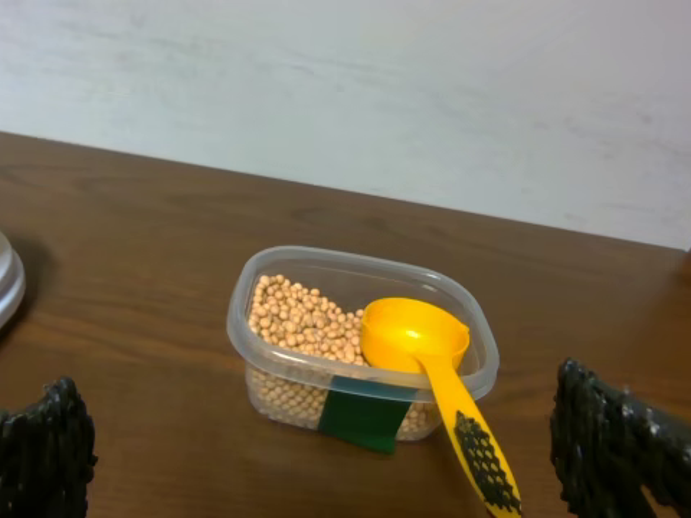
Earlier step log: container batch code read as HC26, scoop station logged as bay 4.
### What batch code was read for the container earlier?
The container's batch code was read as HC26.

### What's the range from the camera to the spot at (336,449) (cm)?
28.2 cm

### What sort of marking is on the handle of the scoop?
A dark patch with a dotted pattern

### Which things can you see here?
Plastic container, round beige pellets, yellow scoop, brown tabletop, black gripper fingers

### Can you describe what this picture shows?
A clear plastic container of small beige balls with a yellow scoop resting in it sits on a brown wooden surface, between two black gripper fingers.

